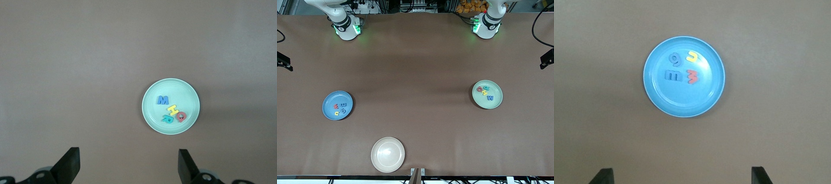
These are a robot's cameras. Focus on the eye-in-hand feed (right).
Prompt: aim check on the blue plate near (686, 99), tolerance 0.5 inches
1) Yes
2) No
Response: 2

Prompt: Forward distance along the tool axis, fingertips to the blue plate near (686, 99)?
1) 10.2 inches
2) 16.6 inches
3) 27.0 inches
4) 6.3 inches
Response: 2

